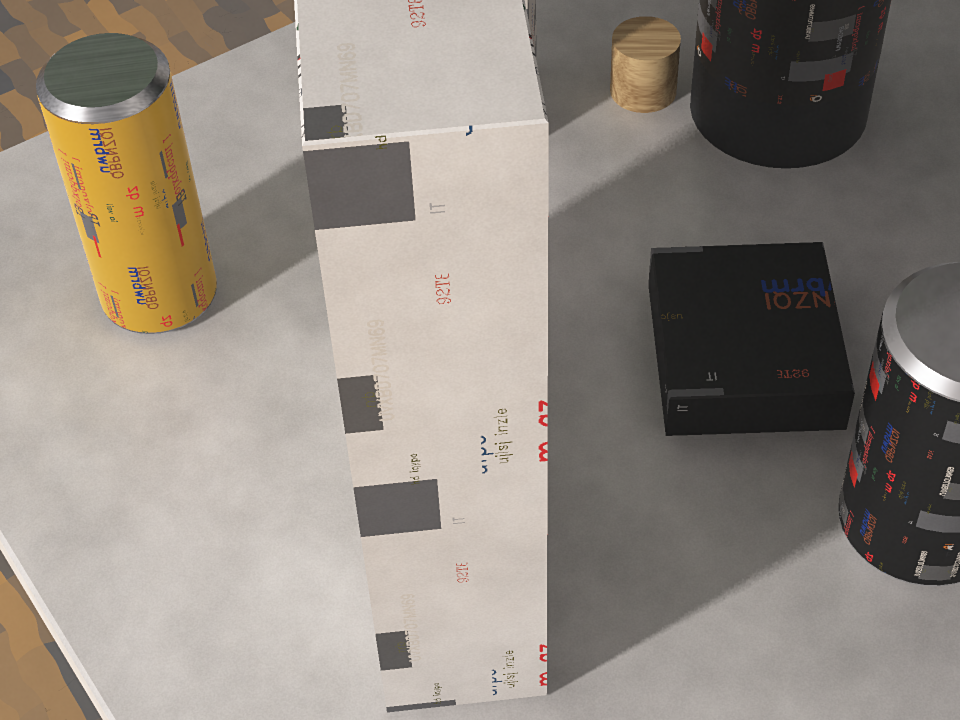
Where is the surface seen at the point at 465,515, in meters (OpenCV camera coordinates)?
(-0.005, 0.050, 0.534)

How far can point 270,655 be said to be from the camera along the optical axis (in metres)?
0.65

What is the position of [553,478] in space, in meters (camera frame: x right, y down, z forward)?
(0.030, 0.049, 0.695)

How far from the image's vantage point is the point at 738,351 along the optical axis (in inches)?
27.61

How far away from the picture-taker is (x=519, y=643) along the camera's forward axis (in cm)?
59.8

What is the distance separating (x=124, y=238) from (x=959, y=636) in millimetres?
372

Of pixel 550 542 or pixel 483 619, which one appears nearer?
pixel 483 619

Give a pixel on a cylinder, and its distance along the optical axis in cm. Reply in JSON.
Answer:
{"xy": [644, 64], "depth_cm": 81.3}

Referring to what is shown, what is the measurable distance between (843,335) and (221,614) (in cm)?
29.6

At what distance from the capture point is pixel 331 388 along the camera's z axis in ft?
2.39

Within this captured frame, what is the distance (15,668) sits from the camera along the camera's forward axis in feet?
4.90

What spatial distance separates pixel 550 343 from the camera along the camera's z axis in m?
0.74

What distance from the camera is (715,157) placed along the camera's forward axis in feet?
2.67

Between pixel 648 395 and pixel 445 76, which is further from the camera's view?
pixel 648 395

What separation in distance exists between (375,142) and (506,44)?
0.05m

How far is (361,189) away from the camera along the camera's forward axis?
16.52 inches

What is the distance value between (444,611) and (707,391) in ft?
0.56

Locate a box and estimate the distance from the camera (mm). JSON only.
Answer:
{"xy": [437, 327], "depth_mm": 463}

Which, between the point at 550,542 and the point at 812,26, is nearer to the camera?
the point at 550,542
